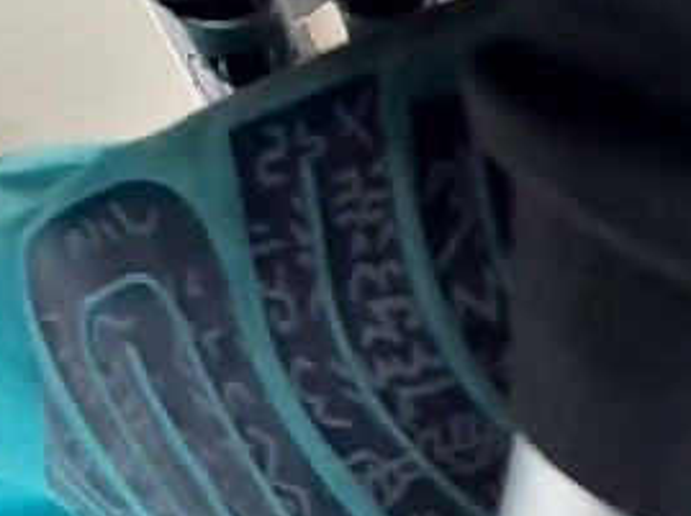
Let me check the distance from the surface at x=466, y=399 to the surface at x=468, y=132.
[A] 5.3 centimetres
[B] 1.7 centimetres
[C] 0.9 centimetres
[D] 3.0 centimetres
[D] 3.0 centimetres

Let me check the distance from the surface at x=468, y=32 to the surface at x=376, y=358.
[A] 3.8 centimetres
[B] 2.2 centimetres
[A] 3.8 centimetres

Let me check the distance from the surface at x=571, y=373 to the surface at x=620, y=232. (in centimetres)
1.2 centimetres.

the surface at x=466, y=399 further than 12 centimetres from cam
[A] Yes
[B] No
[B] No

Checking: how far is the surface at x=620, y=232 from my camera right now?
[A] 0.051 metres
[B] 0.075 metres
[A] 0.051 metres

